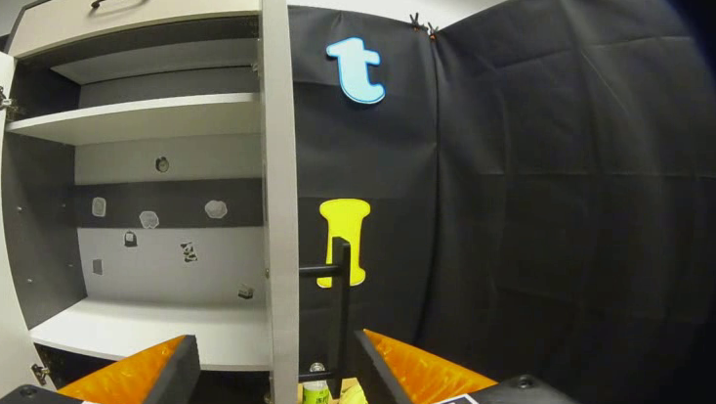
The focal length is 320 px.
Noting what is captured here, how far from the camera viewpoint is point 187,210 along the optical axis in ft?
2.130

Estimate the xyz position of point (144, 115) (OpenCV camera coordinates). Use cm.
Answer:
(-32.5, -15.7, 38.7)

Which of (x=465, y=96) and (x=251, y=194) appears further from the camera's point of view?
(x=465, y=96)

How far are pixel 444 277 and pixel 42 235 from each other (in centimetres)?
120.5

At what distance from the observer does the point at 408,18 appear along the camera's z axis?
1149mm

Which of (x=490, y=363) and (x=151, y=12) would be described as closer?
(x=151, y=12)

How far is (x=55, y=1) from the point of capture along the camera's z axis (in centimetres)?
25.2

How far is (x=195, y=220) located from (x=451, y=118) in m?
0.947

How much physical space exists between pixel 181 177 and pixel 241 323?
40.4 centimetres

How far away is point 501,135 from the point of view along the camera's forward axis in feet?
3.032

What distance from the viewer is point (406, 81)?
110.6cm

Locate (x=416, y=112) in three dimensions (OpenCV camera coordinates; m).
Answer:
(0.232, -0.369, 1.115)

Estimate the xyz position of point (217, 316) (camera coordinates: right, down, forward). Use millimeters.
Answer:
(-293, 291, 595)

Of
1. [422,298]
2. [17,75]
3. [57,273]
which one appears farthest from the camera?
[422,298]

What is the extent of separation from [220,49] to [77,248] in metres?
0.641

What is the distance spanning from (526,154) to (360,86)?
59.4cm

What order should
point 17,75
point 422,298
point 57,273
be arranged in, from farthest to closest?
1. point 422,298
2. point 57,273
3. point 17,75

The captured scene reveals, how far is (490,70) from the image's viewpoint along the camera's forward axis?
936mm

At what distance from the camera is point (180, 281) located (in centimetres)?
64.7

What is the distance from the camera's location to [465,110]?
105.1cm

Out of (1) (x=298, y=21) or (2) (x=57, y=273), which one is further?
(1) (x=298, y=21)

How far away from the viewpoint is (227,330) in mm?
531

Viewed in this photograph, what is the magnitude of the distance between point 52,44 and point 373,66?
99.6 cm
